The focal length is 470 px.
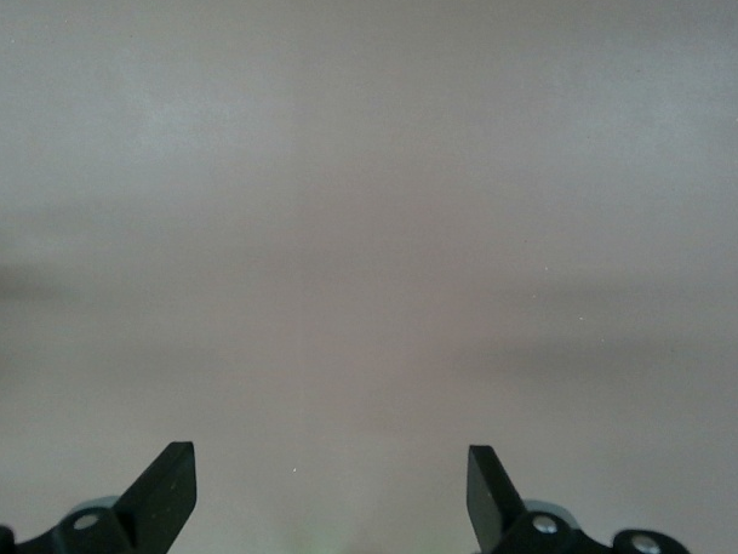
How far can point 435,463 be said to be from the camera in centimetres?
62.5

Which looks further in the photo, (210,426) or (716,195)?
(210,426)

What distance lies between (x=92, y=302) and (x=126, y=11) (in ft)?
1.14

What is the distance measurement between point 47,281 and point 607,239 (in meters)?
0.70

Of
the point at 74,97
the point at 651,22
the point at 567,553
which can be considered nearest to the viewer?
the point at 567,553

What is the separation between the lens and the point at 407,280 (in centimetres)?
57.6

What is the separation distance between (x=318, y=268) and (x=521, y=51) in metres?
0.34

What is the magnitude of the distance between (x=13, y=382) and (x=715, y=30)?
3.123 ft

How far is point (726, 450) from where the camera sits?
0.61m

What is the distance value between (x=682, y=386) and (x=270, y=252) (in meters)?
0.55

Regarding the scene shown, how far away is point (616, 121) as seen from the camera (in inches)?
20.92

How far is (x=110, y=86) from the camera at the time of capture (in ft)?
1.77

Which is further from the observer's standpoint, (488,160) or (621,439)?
(621,439)

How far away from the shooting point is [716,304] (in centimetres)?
57.0

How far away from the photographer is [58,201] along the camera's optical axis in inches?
22.41

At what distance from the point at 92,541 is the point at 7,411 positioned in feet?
2.29

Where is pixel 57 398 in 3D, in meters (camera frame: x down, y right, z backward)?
(0.164, -0.421, -0.623)

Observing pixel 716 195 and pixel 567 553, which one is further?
pixel 716 195

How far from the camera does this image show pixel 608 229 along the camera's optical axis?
0.56 meters

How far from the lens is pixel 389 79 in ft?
1.74

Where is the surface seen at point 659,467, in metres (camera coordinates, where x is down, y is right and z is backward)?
(0.253, 0.386, -0.615)

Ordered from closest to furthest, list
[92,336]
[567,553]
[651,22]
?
[567,553], [651,22], [92,336]

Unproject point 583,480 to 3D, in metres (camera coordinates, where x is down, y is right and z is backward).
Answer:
(0.274, 0.288, -0.623)
